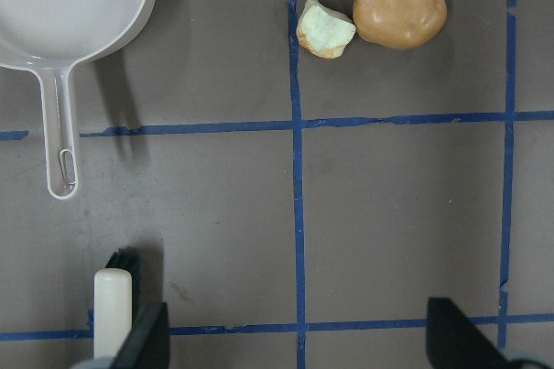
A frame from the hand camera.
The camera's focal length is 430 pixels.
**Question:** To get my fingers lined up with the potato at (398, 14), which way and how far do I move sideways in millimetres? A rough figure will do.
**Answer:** 122 millimeters to the right.

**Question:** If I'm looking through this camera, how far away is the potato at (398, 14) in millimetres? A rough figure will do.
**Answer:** About 424 millimeters.

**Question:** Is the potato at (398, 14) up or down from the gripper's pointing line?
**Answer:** Up.

